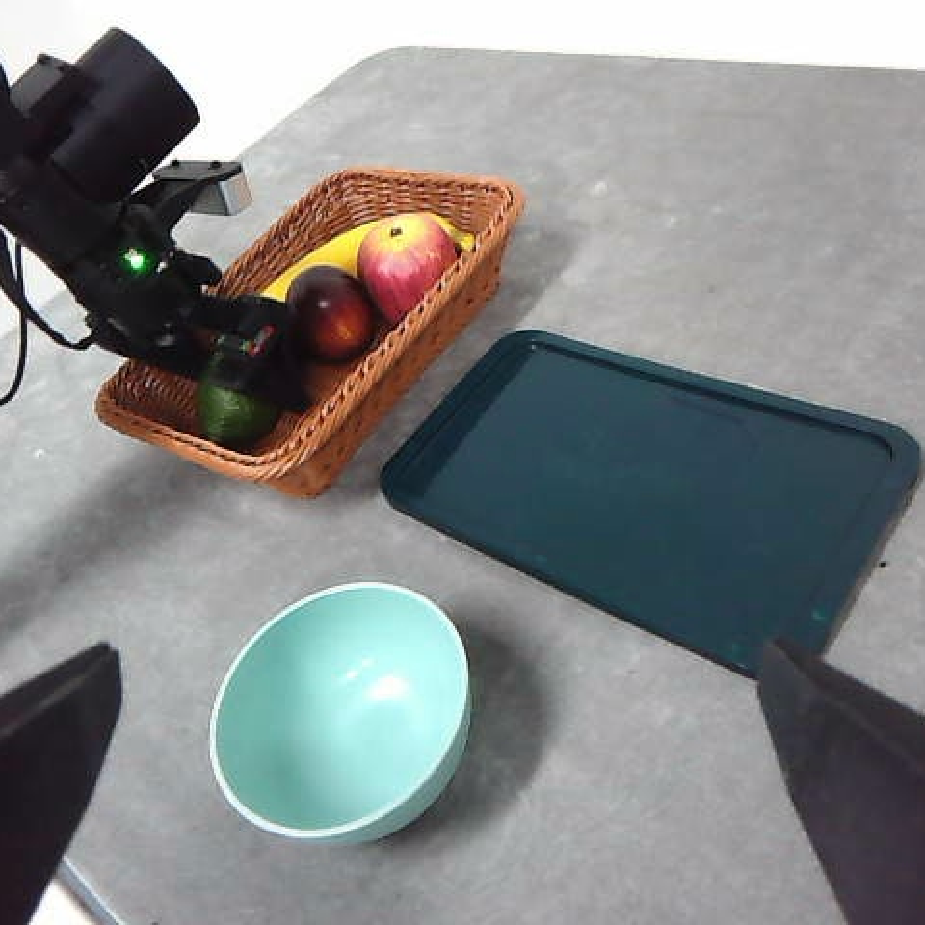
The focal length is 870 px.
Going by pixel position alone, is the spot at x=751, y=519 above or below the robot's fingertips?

above

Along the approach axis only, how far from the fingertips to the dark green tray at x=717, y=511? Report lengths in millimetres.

314

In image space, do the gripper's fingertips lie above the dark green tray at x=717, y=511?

no

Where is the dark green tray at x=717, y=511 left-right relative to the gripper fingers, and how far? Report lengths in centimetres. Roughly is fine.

15 to the right

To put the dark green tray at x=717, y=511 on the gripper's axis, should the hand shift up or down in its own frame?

down

